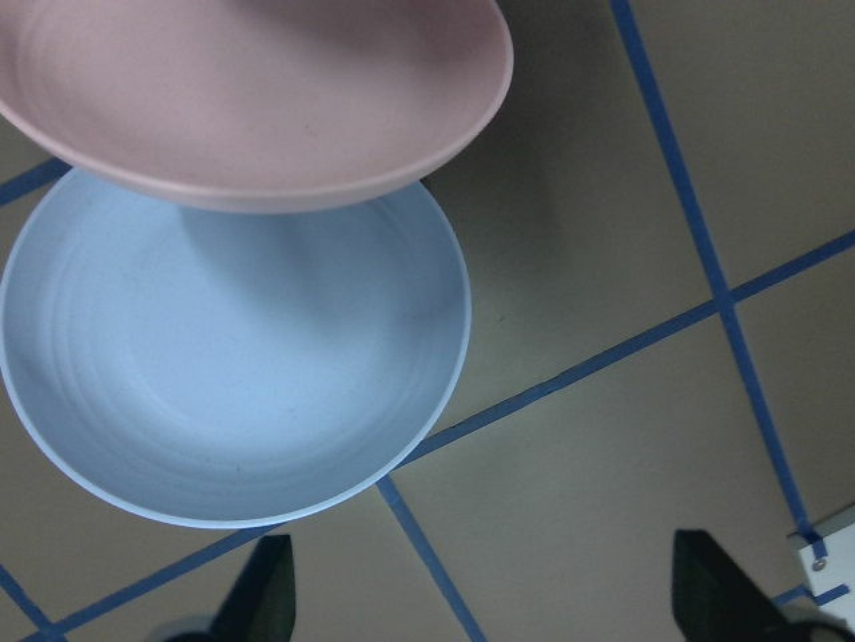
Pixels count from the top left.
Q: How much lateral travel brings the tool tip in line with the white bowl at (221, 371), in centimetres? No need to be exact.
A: left 11 centimetres
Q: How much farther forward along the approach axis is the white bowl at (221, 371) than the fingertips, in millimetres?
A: 134 millimetres
